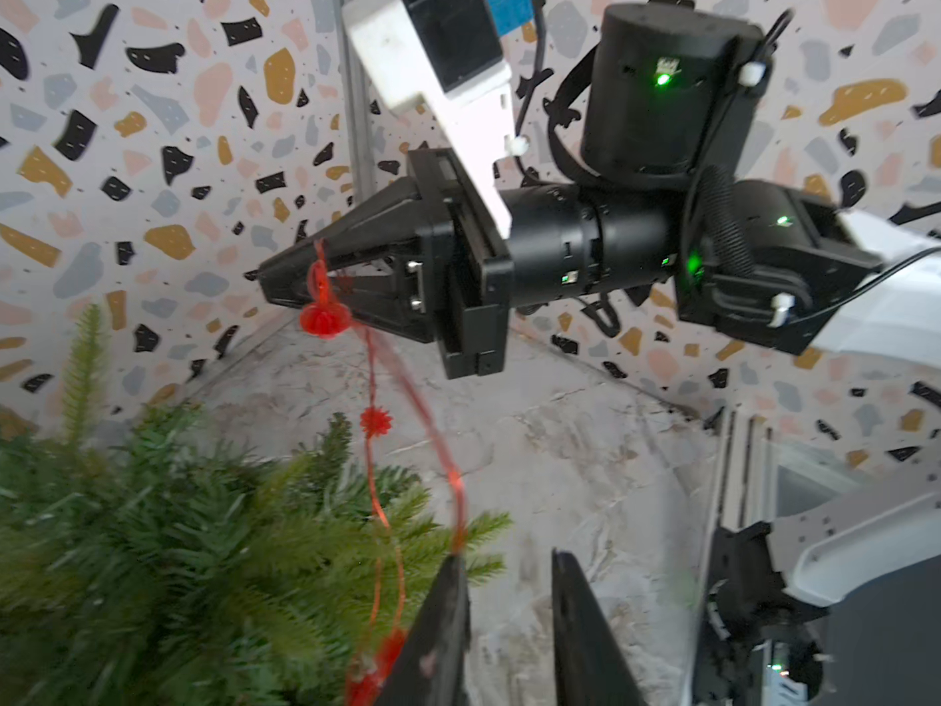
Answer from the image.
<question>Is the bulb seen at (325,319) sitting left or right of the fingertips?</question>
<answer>left</answer>
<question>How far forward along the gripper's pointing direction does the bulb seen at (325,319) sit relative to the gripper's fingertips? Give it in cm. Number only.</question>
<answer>11.7</answer>
